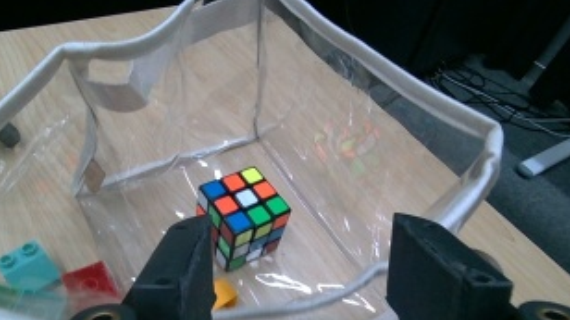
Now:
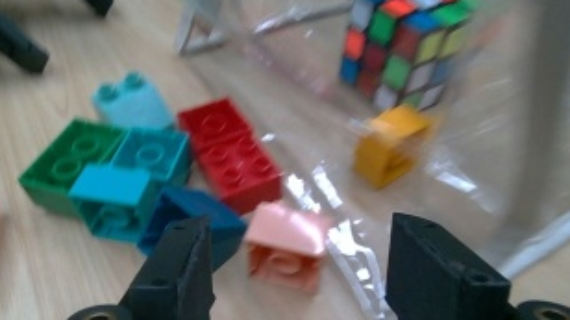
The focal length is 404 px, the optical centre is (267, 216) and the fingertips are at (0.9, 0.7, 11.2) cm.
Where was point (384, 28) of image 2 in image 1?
[215, 218]
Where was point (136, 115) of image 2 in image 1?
[29, 277]
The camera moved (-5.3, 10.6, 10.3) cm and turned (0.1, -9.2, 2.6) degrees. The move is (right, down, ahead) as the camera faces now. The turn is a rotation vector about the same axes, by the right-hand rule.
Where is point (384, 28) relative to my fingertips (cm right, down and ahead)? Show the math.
Match in image 1: (215, 218)
Lens distortion: small
With the camera's turn undone = (215, 218) rotated by (-0.1, 9.2, -2.6) degrees = (280, 220)
Parallax in y = 220 − 28 = 192 px
Pixels from centre = 220 − 216 = 4 px
Depth = (focal length × move down − pixels from centre × move ahead) ÷ parallax = (404 × 10.6 − 4 × 10.3) ÷ 192 = (4282.4 − 41.2) ÷ 192 = 4241.2 ÷ 192 = 22.1 cm
Right of the camera = (x − centre x) × depth ÷ focal length = (384 − 267) × 22.1 ÷ 404 = 6.4 cm
Down from the camera = (y − centre y) × depth ÷ focal length = (28 − 216) × 22.1 ÷ 404 = -10.3 cm
Offset = (right, down, depth) − fingertips = (6.4, -10.3, 22.1) − (0.9, 0.7, 11.2) = (5.5, -11.0, 10.9) cm
Would closing now pinch that exact spot? no
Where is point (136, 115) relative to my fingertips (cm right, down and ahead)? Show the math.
Match in image 1: (29, 277)
Lens distortion: small
With the camera's turn undone = (29, 277) rotated by (-0.1, 9.2, -2.6) degrees = (112, 282)
Parallax in y = 282 − 115 = 167 px
Pixels from centre = 282 − 216 = 66 px
Depth = (focal length × move down − pixels from centre × move ahead) ÷ parallax = (404 × 10.6 − 66 × 10.3) ÷ 167 = (4282.4 − 679.8) ÷ 167 = 3602.6 ÷ 167 = 21.6 cm
Right of the camera = (x − centre x) × depth ÷ focal length = (136 − 267) × 21.6 ÷ 404 = -7.0 cm
Down from the camera = (y − centre y) × depth ÷ focal length = (115 − 216) × 21.6 ÷ 404 = -5.4 cm
Offset = (right, down, depth) − fingertips = (-7.0, -5.4, 21.6) − (0.9, 0.7, 11.2) = (-7.9, -6.1, 10.4) cm
Would closing now pinch that exact spot? no
